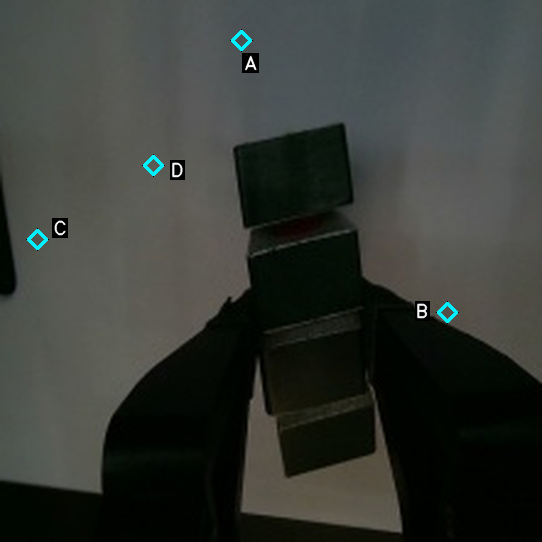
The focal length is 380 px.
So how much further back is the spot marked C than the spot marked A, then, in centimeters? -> 3.5 centimetres.
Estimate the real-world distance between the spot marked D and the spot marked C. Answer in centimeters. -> 7.2 centimetres.
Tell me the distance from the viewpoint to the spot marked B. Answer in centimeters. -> 18.6 centimetres.
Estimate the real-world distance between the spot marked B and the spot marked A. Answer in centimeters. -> 13.8 centimetres.
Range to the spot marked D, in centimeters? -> 18.8 centimetres.
